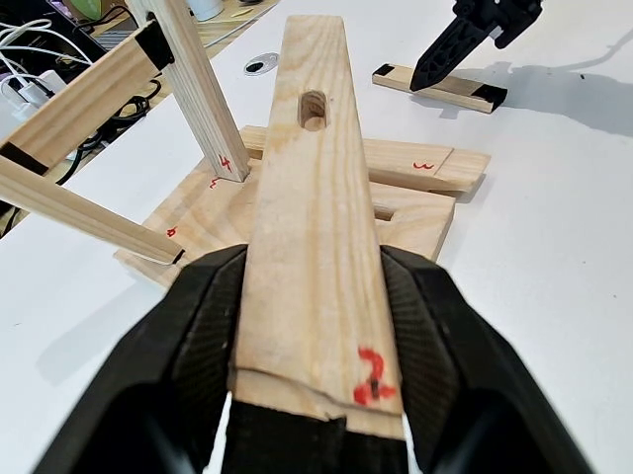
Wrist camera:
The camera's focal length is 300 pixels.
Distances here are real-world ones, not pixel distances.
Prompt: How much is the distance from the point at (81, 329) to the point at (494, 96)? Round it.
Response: about 0.40 m

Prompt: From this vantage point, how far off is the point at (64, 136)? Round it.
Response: about 0.16 m

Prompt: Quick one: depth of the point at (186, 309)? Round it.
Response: about 0.06 m

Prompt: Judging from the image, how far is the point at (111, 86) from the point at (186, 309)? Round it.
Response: about 0.18 m

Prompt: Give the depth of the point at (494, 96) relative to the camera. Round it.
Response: about 0.26 m

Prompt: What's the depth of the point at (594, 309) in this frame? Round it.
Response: about 0.16 m

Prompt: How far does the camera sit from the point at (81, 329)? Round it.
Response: about 0.24 m

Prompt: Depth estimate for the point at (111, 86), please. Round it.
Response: about 0.18 m

